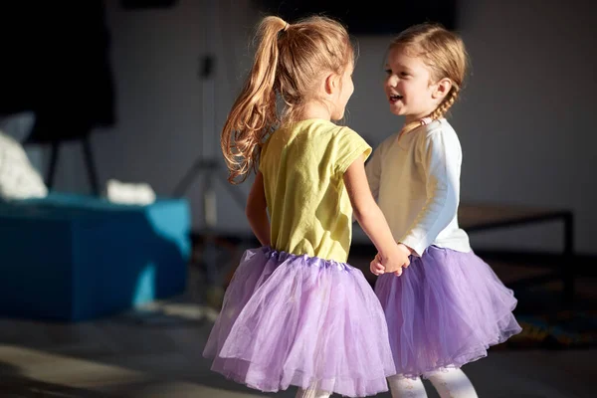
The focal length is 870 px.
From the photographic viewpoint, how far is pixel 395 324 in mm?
1955

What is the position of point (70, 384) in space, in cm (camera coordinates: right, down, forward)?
(-69, 56, 263)

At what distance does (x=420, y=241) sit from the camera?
1.85 metres

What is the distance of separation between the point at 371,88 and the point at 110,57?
1760 mm

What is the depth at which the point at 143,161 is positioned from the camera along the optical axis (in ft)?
18.3

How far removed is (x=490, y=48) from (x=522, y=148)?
1.85 ft

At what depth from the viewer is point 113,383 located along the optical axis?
2.65 metres

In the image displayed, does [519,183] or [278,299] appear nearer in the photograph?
[278,299]

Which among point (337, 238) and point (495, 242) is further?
point (495, 242)

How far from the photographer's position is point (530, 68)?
15.0 feet

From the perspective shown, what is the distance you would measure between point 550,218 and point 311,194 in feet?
7.16

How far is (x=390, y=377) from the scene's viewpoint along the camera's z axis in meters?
2.02

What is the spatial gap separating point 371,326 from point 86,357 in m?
1.47

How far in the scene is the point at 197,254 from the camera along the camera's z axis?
16.1 feet

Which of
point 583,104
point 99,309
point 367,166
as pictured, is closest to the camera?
point 367,166

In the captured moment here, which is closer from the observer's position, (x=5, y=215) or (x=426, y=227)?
(x=426, y=227)

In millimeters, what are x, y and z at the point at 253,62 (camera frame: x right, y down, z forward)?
(-97, -293, 1862)

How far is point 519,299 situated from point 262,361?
94.1 inches

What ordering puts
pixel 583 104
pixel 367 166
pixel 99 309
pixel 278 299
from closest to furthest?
pixel 278 299 < pixel 367 166 < pixel 99 309 < pixel 583 104

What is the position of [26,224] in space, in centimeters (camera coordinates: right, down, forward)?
(-109, 10, 347)

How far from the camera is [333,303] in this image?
1.75 m

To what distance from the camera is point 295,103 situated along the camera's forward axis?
1.81 m

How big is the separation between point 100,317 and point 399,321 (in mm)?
1890
